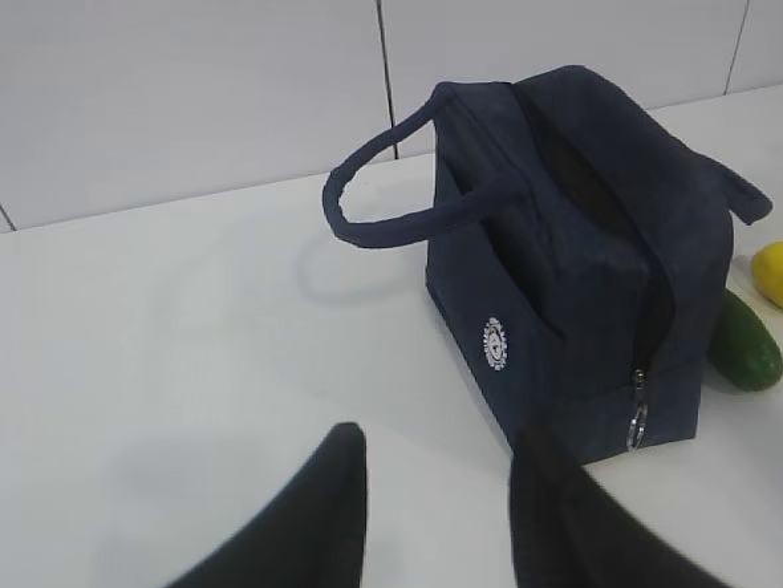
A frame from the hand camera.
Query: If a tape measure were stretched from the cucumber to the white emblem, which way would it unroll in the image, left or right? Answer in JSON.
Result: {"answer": "left"}
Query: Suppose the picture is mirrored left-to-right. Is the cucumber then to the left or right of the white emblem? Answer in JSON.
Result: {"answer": "left"}
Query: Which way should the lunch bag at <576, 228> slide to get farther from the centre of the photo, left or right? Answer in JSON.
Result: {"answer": "right"}
